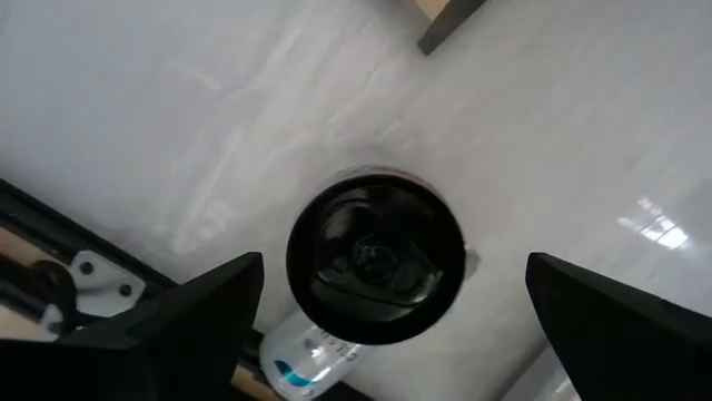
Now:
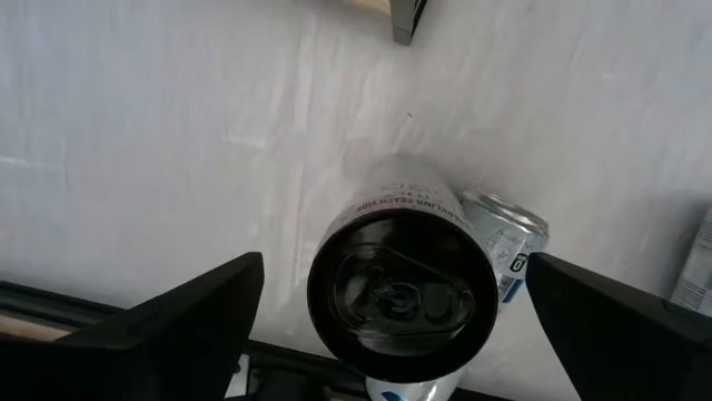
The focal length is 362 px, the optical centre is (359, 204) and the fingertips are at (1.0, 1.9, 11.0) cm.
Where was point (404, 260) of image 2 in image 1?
[396, 230]
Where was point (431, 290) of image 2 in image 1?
[406, 265]
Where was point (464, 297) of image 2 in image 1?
[429, 282]
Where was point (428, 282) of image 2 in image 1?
[407, 257]
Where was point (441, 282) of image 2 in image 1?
[417, 261]
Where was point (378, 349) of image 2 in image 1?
[330, 303]
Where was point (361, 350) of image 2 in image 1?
[314, 298]
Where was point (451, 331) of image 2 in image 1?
[405, 307]
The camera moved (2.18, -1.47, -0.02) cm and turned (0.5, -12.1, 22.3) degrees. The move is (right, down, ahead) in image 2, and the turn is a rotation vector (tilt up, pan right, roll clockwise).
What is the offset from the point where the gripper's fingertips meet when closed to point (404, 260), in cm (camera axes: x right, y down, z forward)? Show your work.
Match in image 1: (396, 230)
Lens distortion: small
Corrected for the turn = (396, 230) rotated by (-0.5, 12.1, -22.3) degrees = (482, 202)
Shift in x = 482 - 404 = 78 px
Pixels from centre = 482 - 359 = 123 px
Depth = (focal length × move right - pixels from centre × move ahead) / shift = (362 × 2.18 - 123 × (-0.02)) / 78 = (789.16 - (-2.46)) / 78 = 791.62 / 78 = 10.1 cm
Right of the camera = (x - centre x) × depth / focal length = (404 - 359) × 10.1 / 362 = 1.3 cm
Down from the camera = (y - centre y) × depth / focal length = (260 - 204) × 10.1 / 362 = 1.6 cm
From the fingertips = (right, down, depth) - fingertips = (1.3, 1.6, 10.1) - (1.0, 1.9, 11.0) = (0.3, -0.3, -0.9) cm
Is that point where the fingertips would close? yes
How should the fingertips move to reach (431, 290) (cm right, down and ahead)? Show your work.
Match in image 1: (406, 265)
Lens distortion: small
Corrected for the turn = (406, 265) rotated by (-0.5, 12.1, -22.3) degrees = (507, 233)
Shift in x = 507 - 431 = 76 px
Pixels from centre = 507 - 359 = 148 px
Depth = (focal length × move right - pixels from centre × move ahead) / shift = (362 × 2.18 - 148 × (-0.02)) / 76 = (789.16 - (-2.96)) / 76 = 792.12 / 76 = 10.4 cm
Right of the camera = (x - centre x) × depth / focal length = (431 - 359) × 10.4 / 362 = 2.1 cm
Down from the camera = (y - centre y) × depth / focal length = (290 - 204) × 10.4 / 362 = 2.5 cm
From the fingertips = (right, down, depth) - fingertips = (2.1, 2.5, 10.4) - (1.0, 1.9, 11.0) = (1.1, 0.6, -0.6) cm
Is that point where the fingertips would close? yes
